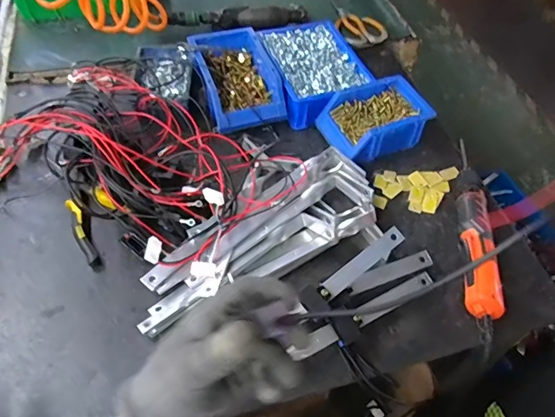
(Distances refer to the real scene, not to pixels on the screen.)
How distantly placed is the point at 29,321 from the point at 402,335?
434 millimetres

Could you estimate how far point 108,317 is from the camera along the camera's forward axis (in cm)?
53.8

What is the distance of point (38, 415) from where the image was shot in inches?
18.36

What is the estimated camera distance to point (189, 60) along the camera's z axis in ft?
2.441

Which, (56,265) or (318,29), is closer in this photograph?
(56,265)

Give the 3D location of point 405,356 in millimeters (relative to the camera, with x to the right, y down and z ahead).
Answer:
(150, 173, 508)

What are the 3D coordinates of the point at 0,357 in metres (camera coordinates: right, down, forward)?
(-0.299, 0.162, 0.499)

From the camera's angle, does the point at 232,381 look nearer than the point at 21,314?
Yes

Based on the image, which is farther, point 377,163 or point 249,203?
point 377,163

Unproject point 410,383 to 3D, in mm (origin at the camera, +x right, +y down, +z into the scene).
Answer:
(260, 341, 845)

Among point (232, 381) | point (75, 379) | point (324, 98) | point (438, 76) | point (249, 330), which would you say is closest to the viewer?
point (249, 330)

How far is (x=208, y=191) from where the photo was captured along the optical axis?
553mm

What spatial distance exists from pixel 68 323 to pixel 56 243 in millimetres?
118

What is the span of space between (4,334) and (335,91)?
1.800 feet

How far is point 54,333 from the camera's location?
51.9cm

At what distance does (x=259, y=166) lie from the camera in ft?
2.181

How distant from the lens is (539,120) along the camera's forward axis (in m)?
1.940

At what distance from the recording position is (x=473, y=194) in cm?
60.7

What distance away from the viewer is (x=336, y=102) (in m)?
0.704

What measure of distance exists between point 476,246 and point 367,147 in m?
0.217

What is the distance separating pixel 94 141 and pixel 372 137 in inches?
14.83

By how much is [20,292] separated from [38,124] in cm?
21.9

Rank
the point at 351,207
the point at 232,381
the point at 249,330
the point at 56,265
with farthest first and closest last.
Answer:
1. the point at 351,207
2. the point at 56,265
3. the point at 232,381
4. the point at 249,330
